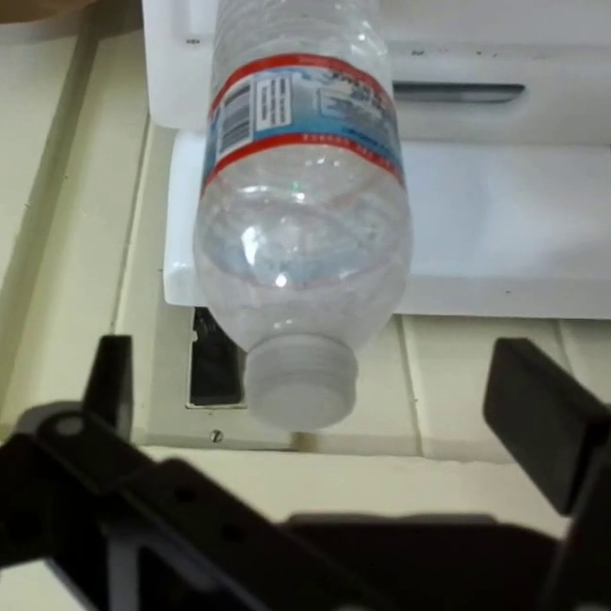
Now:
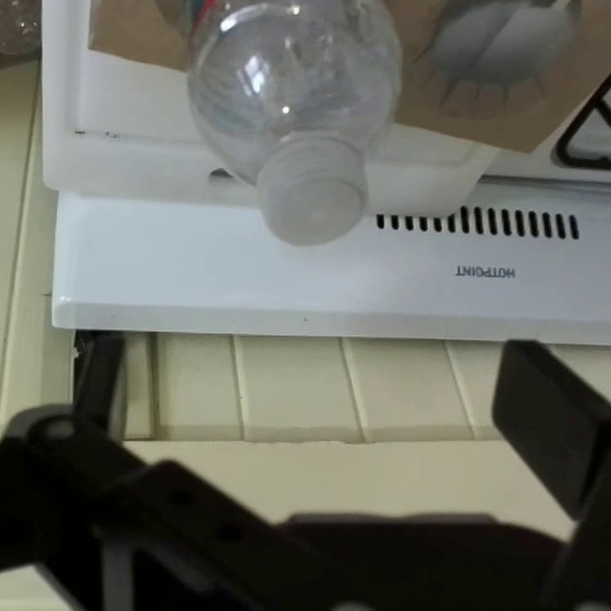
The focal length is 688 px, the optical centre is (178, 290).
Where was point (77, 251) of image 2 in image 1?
[194, 205]
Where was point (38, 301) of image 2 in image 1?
[152, 278]
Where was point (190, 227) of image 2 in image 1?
hidden
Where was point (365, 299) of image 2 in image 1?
[598, 263]
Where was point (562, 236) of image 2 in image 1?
out of view
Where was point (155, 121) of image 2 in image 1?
hidden
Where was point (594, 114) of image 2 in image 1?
out of view
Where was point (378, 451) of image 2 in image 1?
out of view
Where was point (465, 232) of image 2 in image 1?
out of view
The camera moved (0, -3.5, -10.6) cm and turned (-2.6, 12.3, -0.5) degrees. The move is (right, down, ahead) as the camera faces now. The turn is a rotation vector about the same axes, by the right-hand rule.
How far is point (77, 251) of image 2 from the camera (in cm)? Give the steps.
Same point in image 1: (194, 205)
Lens distortion: small
With the camera's turn undone = (194, 205) rotated by (2.6, -12.3, 0.5) degrees = (45, 171)
Disparity in y = 171 - 251 = -80 px
Pixels from centre = 171 - 290 = -119 px
Depth = (focal length · move down - pixels from centre · move ahead) / disparity = (688 · (-3.5) - (-119) · (-10.6)) / (-80) = (-2408 - 1261.4) / (-80) = -3669.4 / (-80) = 45.9 cm
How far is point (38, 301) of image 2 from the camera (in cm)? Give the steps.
Same point in image 1: (152, 278)
Lens distortion: small
With the camera's turn undone = (152, 278) rotated by (2.6, -12.3, 0.5) degrees = (1, 245)
Disparity in y = 245 - 301 = -56 px
Pixels from centre = 245 - 290 = -45 px
Depth = (focal length · move down - pixels from centre · move ahead) / disparity = (688 · (-3.5) - (-45) · (-10.6)) / (-56) = (-2408 - 477) / (-56) = -2885 / (-56) = 51.5 cm
